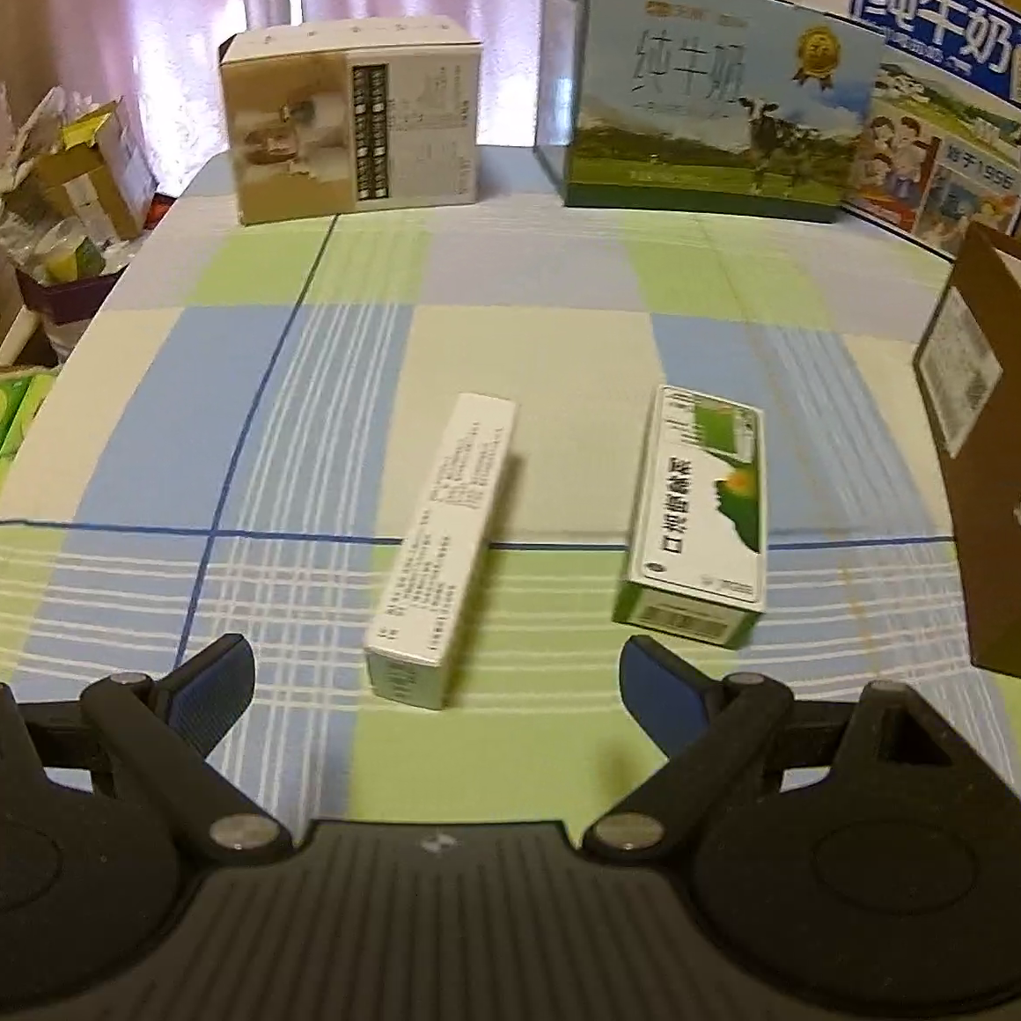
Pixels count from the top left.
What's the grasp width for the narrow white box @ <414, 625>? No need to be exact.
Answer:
27 mm
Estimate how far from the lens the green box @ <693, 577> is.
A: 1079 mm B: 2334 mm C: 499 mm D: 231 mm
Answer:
D
